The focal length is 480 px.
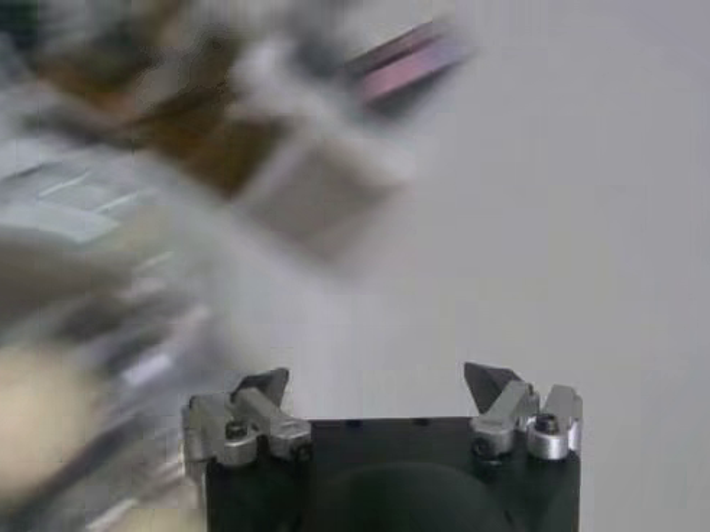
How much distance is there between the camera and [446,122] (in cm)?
84.2

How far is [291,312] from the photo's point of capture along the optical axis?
754mm

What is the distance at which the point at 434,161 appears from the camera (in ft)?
2.66

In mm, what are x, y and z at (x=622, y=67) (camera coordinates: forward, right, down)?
(617, 352, -261)

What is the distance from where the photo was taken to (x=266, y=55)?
33.49 inches

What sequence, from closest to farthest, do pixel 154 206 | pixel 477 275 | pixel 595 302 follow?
pixel 595 302 → pixel 477 275 → pixel 154 206

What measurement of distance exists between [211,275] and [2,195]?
10.17 inches

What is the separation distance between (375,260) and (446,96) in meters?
0.34

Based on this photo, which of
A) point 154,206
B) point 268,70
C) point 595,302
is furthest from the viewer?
point 268,70

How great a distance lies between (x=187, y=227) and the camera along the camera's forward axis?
2.350ft

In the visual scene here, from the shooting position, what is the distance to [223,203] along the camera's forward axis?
79.6 centimetres

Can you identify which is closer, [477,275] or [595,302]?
[595,302]

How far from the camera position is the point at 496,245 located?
0.62m

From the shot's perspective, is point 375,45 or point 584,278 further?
point 375,45

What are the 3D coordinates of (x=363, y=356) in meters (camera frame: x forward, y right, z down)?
(0.714, 0.014, 0.136)

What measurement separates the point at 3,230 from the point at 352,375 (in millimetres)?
478

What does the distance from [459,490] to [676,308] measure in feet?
1.34

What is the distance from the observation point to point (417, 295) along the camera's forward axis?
2.267 ft

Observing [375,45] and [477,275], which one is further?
[375,45]

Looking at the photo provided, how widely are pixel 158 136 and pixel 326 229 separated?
1.011 ft

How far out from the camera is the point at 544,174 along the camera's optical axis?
2.018 ft

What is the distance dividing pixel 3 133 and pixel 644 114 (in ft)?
2.57

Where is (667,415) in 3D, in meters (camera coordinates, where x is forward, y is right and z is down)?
(0.391, 0.264, 0.126)
